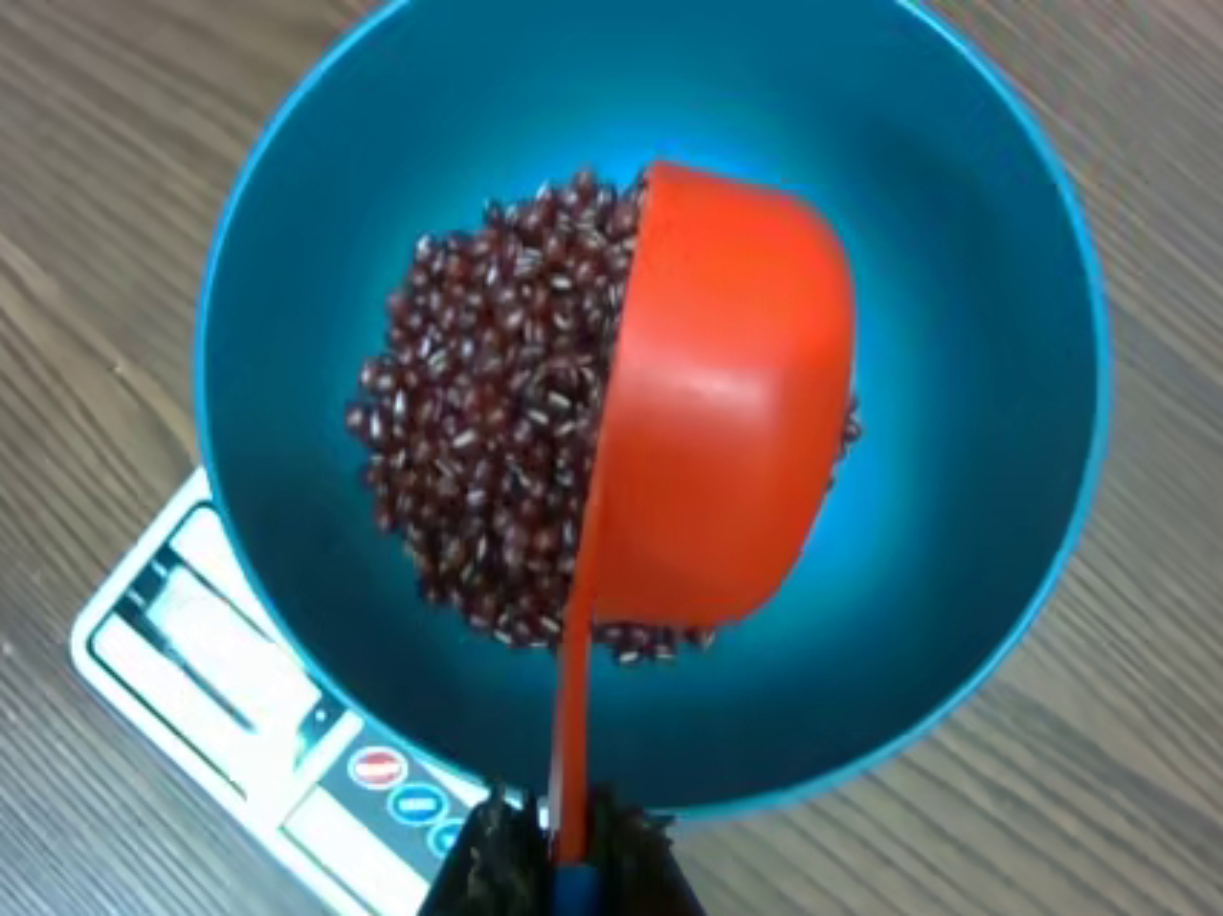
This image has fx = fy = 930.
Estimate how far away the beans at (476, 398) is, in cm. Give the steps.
Actual span ≈ 9.8 cm
Endpoints: (438, 604), (513, 206)
Apparent span = √((513 - 438)² + (604 - 206)²) = 405 px
Depth = focal length × actual span / apparent span = 930 × 9.8 / 405 = 22.5 cm
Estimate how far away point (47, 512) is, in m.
0.272
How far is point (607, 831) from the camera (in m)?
0.084
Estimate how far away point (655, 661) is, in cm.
22.3
